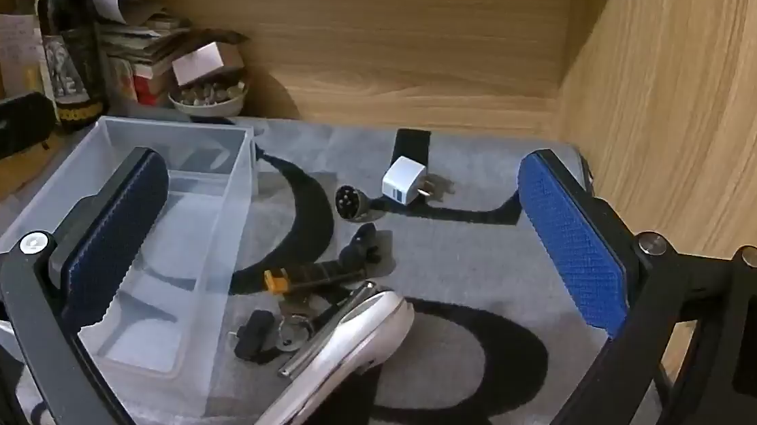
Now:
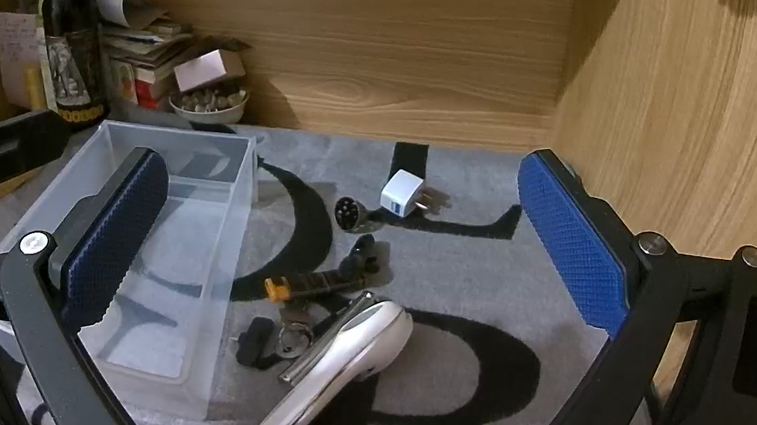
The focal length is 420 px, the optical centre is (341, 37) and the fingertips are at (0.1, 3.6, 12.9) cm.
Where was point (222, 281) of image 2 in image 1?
[221, 275]
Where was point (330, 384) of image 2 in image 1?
[329, 377]
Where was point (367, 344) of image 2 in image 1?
[367, 335]
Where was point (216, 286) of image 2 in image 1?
[212, 279]
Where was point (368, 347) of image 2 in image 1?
[369, 339]
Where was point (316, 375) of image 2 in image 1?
[316, 368]
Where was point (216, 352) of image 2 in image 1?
[214, 347]
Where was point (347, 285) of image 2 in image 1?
[348, 275]
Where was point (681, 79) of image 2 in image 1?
[685, 56]
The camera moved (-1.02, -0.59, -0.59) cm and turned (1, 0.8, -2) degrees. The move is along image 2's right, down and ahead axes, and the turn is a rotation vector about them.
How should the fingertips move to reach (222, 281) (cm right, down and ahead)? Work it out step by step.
Match in image 1: (221, 275)
Lens distortion: too large to triangulate
Depth by eye ≈ 26.3 cm
Right of the camera ≈ -8.8 cm
Down from the camera ≈ 18.1 cm
Offset = (right, down, depth) - fingertips = (-8.8, 18.1, 26.3) - (0.1, 3.6, 12.9) = (-8.9, 14.5, 13.4) cm
Would the fingertips close on that exact spot? no
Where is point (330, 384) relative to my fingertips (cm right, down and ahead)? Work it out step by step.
Match in image 1: (329, 377)
Lens distortion: too large to triangulate
Depth by eye ≈ 18.2 cm
Right of the camera ≈ -0.6 cm
Down from the camera ≈ 20.3 cm
Offset = (right, down, depth) - fingertips = (-0.6, 20.3, 18.2) - (0.1, 3.6, 12.9) = (-0.7, 16.7, 5.3) cm
Would the fingertips close on that exact spot? no
